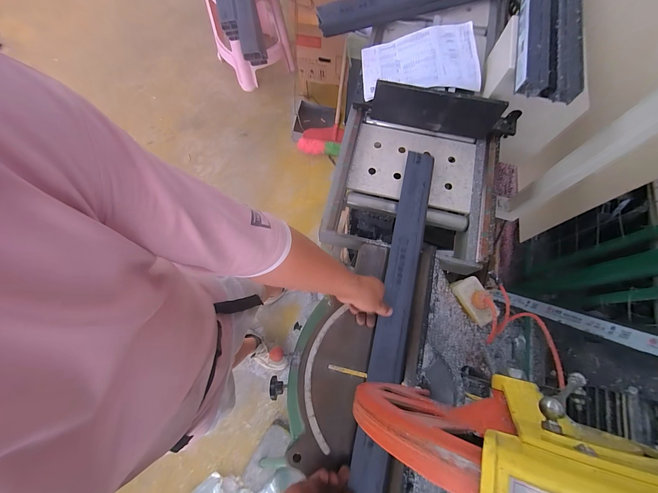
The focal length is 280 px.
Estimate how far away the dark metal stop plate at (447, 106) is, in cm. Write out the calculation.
Edge pixels: (372, 100), (498, 121)
Actual span ≈ 31.6 cm
Apparent span = sqrt((498 - 372)^2 + (121 - 100)^2) = 128 px
Depth = focal length * actual span / apparent span = 280 * 31.6 / 128 = 69.1 cm
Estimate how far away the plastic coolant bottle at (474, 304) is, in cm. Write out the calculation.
Edge pixels: (459, 280), (490, 323)
Actual span ≈ 11.5 cm
Apparent span = sqrt((490 - 459)^2 + (323 - 280)^2) = 53 px
Depth = focal length * actual span / apparent span = 280 * 11.5 / 53 = 60.8 cm
